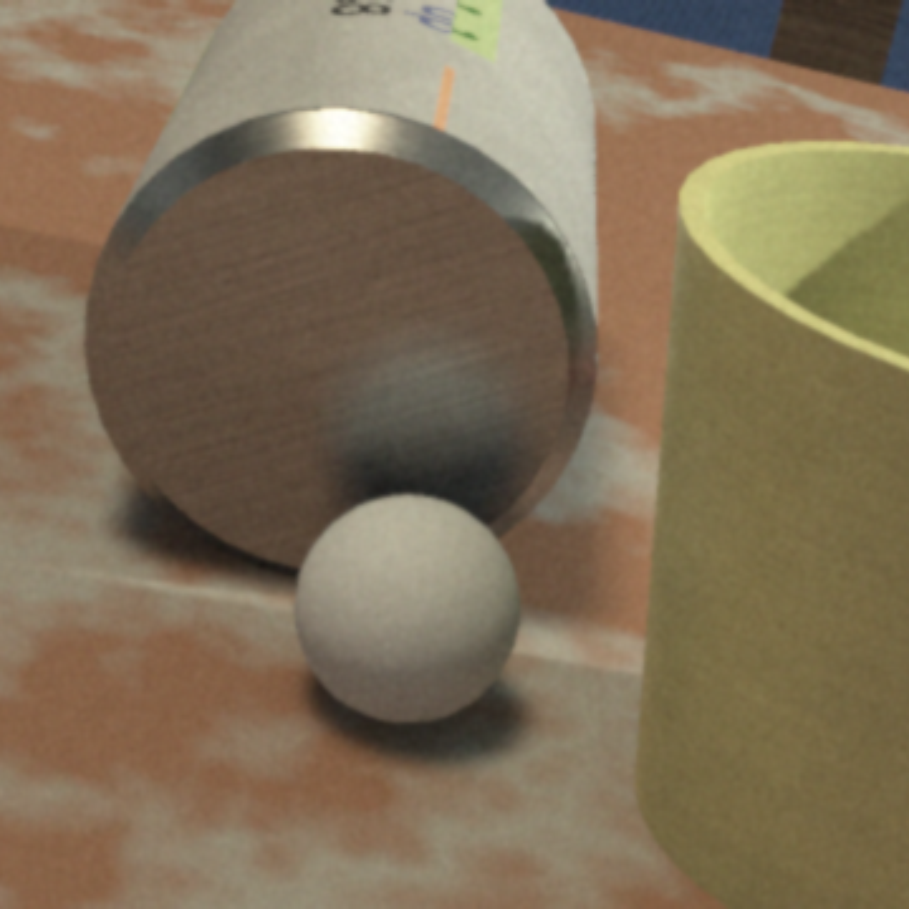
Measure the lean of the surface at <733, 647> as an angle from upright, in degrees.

9

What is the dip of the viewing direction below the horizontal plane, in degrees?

26

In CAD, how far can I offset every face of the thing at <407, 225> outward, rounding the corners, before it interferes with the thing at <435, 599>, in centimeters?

1.0

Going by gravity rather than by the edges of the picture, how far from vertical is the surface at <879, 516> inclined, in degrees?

9

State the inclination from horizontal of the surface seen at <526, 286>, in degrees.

90

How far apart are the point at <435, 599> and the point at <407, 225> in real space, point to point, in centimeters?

5.3

